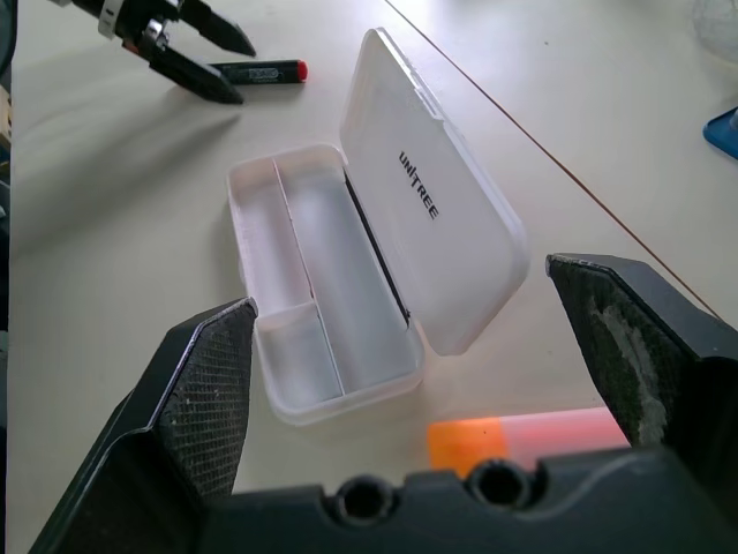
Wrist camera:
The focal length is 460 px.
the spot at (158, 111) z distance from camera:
38 centimetres
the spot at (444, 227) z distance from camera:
23 centimetres
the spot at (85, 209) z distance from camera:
32 centimetres
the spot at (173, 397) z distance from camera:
6 centimetres
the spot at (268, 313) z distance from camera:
27 centimetres
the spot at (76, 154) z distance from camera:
35 centimetres
